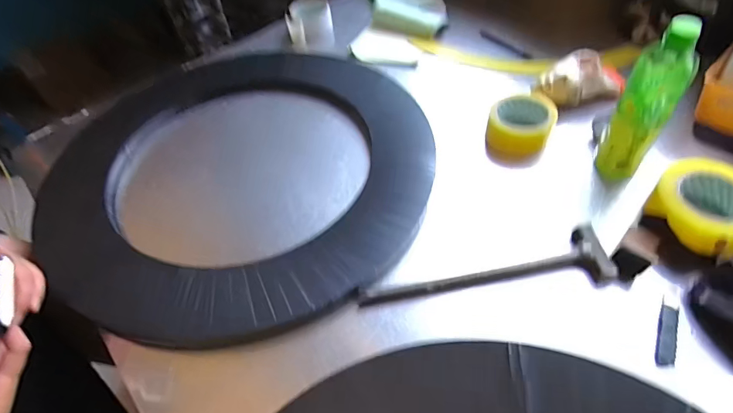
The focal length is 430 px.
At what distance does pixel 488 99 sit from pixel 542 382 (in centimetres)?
52.8

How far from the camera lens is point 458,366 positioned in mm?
415

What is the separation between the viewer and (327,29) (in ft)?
3.11

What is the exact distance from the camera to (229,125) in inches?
29.80

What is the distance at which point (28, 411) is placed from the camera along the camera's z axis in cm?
59.8

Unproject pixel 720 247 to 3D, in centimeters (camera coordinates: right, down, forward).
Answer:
(40.7, 4.7, 49.9)

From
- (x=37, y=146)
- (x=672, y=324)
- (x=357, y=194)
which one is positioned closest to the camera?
(x=672, y=324)

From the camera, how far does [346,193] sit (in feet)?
2.06

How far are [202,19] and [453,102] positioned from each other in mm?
988

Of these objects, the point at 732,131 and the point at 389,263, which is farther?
the point at 732,131

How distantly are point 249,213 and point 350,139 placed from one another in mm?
207

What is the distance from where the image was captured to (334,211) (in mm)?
606

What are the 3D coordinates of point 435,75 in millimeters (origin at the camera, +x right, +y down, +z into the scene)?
(131, -248, 823)

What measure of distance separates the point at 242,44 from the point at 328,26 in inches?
7.57

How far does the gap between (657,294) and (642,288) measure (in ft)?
0.05

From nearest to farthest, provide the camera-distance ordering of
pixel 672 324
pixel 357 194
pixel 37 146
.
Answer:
pixel 672 324 < pixel 357 194 < pixel 37 146

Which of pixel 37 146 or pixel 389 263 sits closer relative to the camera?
pixel 389 263

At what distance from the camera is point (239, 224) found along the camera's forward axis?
0.60 m

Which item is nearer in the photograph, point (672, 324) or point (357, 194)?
point (672, 324)

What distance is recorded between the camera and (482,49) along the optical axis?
0.88 meters

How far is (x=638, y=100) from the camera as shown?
1.763 ft

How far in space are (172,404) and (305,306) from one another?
27.1cm

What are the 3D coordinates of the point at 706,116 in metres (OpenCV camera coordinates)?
(0.523, -0.139, 0.668)
